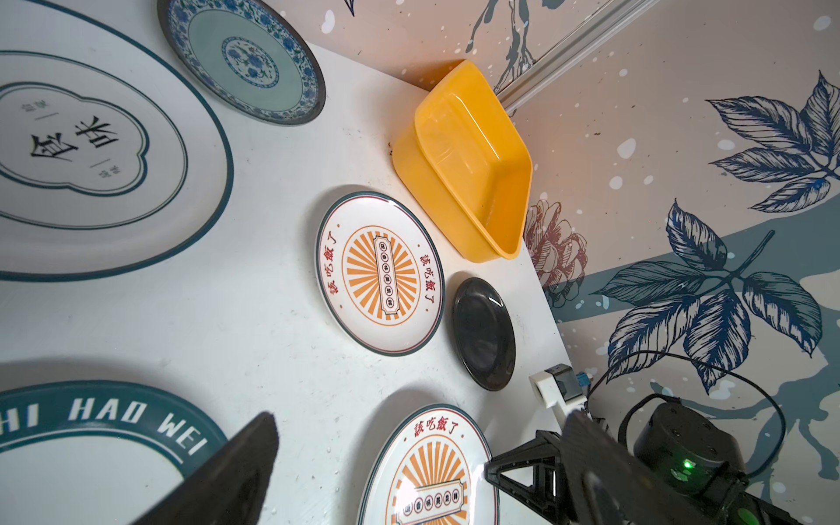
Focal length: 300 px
Between the teal patterned plate at pixel (240, 48) and the white thin-rimmed plate at pixel (380, 270), which sits farther from the robot's fingertips? Answer: the teal patterned plate
quick one: does the black plate at pixel (485, 345) move right or left to get to the teal patterned plate at pixel (240, 48)? Answer: left
Which direction on screen, down or up, brings the black plate at pixel (485, 345) to the teal patterned plate at pixel (240, 48)? Answer: up
